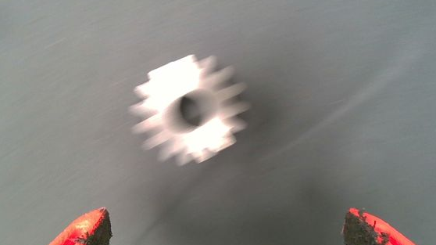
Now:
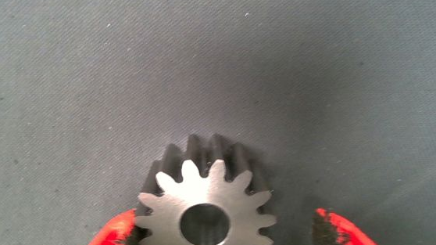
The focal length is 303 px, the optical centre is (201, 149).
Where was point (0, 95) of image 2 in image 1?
[25, 18]
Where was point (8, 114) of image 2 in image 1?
[31, 34]
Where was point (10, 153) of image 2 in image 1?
[29, 67]
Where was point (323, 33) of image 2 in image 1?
out of view
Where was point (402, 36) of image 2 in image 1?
out of view
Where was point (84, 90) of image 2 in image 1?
[94, 17]
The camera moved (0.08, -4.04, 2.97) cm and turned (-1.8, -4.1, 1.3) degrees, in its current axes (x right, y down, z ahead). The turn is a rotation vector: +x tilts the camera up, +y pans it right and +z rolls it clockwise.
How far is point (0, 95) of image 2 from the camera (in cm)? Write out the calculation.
Same point in image 1: (25, 18)
Lens distortion: small
Without the rotation = (25, 18) rotated by (1.8, 4.1, -1.3) degrees = (48, 16)
Shift in y = 16 - 95 = -79 px
Pixels from centre = 16 - 149 = -133 px
Depth = (focal length · move down - pixels from centre · move ahead) / shift = (303 · (-4.04) - (-133) · 2.97) / (-79) = (-1224.12 - (-395.01)) / (-79) = -829.11 / (-79) = 10.5 cm
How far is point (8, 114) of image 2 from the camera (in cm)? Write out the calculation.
Same point in image 1: (31, 34)
Lens distortion: small
Without the rotation = (31, 34) rotated by (1.8, 4.1, -1.3) degrees = (54, 31)
Shift in y = 31 - 114 = -83 px
Pixels from centre = 31 - 149 = -118 px
Depth = (focal length · move down - pixels from centre · move ahead) / shift = (303 · (-4.04) - (-118) · 2.97) / (-83) = (-1224.12 - (-350.46)) / (-83) = -873.66 / (-83) = 10.5 cm
